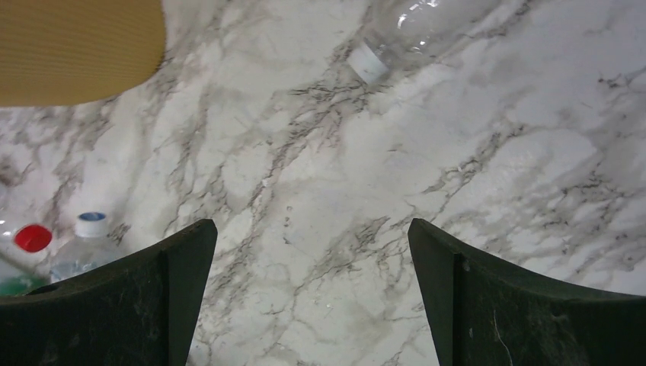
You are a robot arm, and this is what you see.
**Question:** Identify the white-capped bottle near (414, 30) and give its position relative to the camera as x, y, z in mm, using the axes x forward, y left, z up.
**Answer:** (285, -77, 135)

